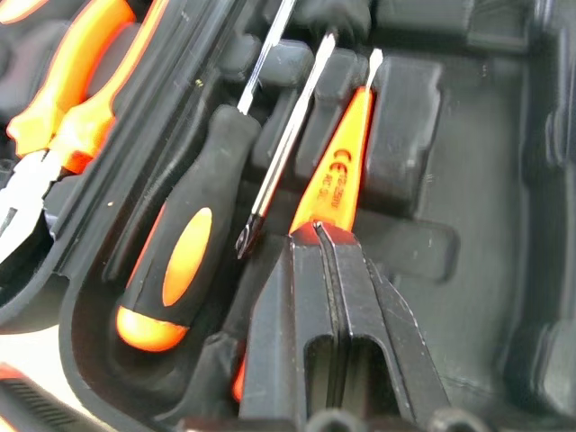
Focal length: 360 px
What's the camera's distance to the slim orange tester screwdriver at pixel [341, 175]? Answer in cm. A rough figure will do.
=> 11 cm
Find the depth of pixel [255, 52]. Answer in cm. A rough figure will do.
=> 14 cm
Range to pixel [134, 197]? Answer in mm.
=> 119 mm
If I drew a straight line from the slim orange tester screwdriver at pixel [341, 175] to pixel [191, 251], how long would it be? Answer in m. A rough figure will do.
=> 0.05 m
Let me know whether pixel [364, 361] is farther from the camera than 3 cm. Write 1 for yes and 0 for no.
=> 1
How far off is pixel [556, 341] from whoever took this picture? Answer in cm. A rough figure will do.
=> 8 cm
